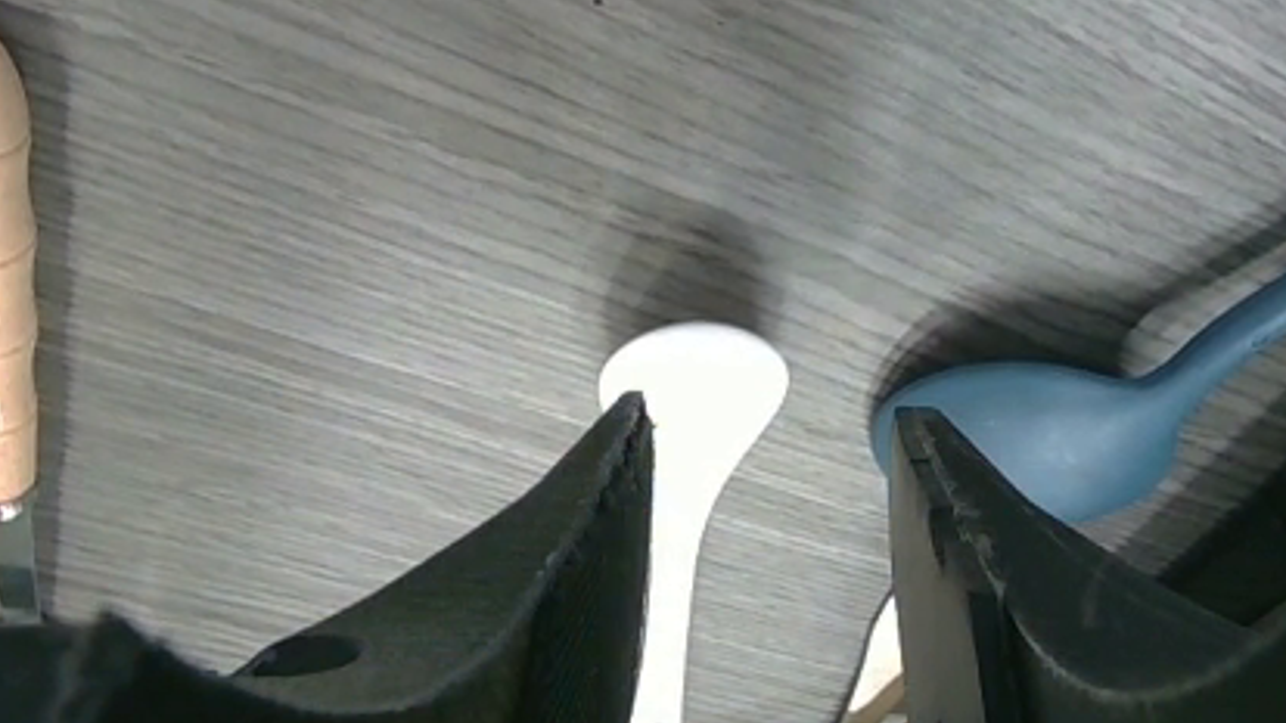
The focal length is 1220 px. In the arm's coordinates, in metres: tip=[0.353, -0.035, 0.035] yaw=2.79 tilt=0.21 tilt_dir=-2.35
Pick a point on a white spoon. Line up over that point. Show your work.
White spoon: pixel (712, 383)
Where the gripper would land: (765, 299)
Gap right in the image ≈ -0.007 m
Gap up in the image ≈ -0.009 m
Image right, in the arm's axes = (cos(yaw), sin(yaw)) = (cos(2.79), sin(2.79)) = (-0.939, 0.344)
Image up, in the arm's axes = (-sin(yaw), cos(yaw)) = (-0.344, -0.939)
Move = gap right × image right + gap up × image up = -0.007 × (-0.939, 0.344) + (-0.009) × (-0.344, -0.939) = (0.010, 0.006) m
Target = tip + move = (0.353, -0.035) + (0.010, 0.006) = (0.363, -0.029) m
Distance to move = √(0.010² + 0.006²) = 0.012 m
Lined up before the move (within 0.02 m)? 0.012 < 0.02, so yes
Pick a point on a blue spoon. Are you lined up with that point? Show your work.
Blue spoon: pixel (1085, 445)
Where the gripper would land: (765, 299)
Gap right in the image ≈ 0.043 m
Gap up in the image ≈ -0.015 m
Image right, in the arm's axes = (cos(yaw), sin(yaw)) = (cos(2.79), sin(2.79)) = (-0.939, 0.344)
Image up, in the arm's axes = (-sin(yaw), cos(yaw)) = (-0.344, -0.939)
Move = gap right × image right + gap up × image up = 0.043 × (-0.939, 0.344) + (-0.015) × (-0.344, -0.939) = (-0.035, 0.029) m
Target = tip + move = (0.353, -0.035) + (-0.035, 0.029) = (0.318, -0.006) m
Distance to move = √((-0.035)² + 0.029²) = 0.045 m
Lined up (within 0.02 m)? 0.045 ≥ 0.02, so no
